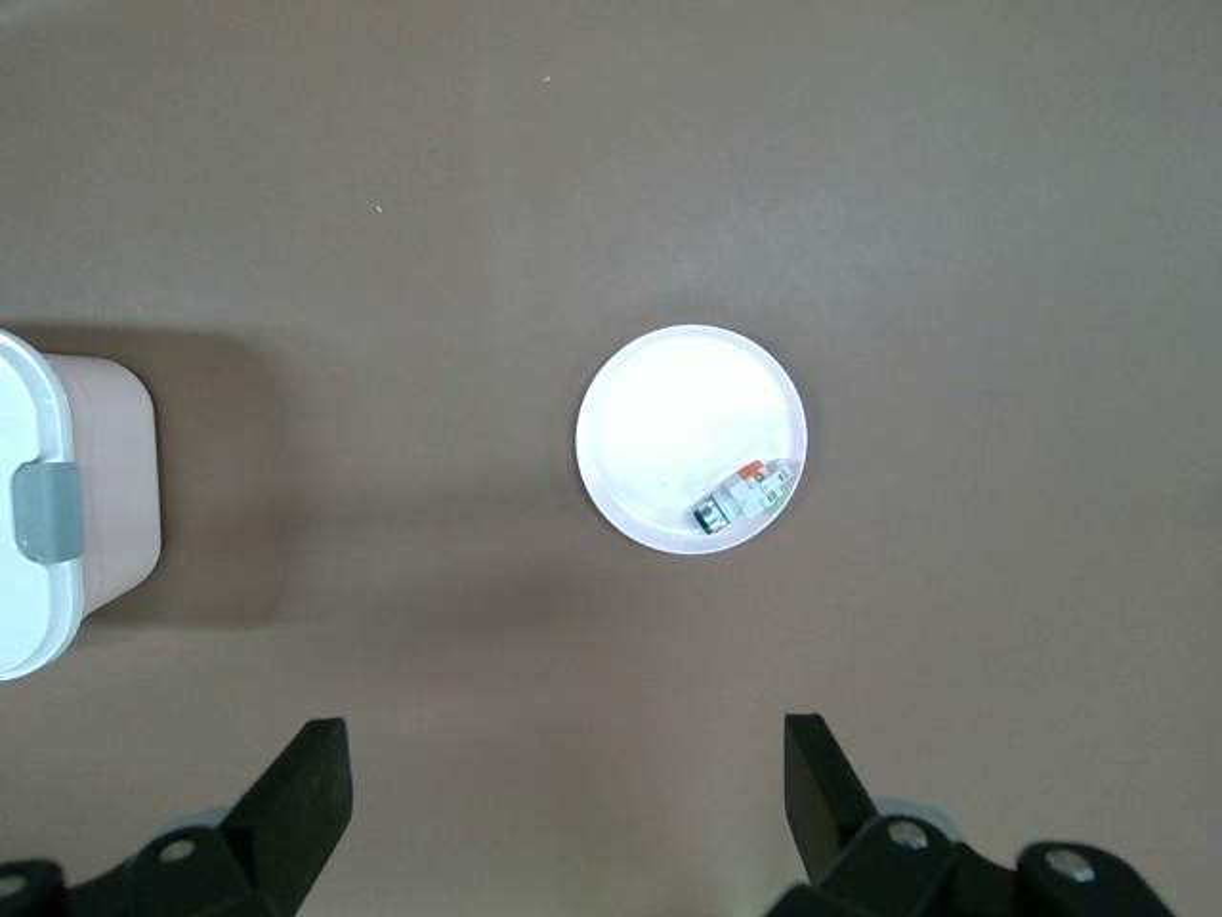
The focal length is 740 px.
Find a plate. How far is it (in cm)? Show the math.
Location: (694, 402)
Opposite edges: (575, 439), (806, 439)
Apparent size = 806 − 575 = 231 px
True size ≈ 18.6 cm
Distance = focal length × true size / apparent size = 740 × 18.6 / 231 = 59.6 cm
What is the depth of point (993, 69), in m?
0.56
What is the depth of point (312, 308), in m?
0.60
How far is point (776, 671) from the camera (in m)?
0.63
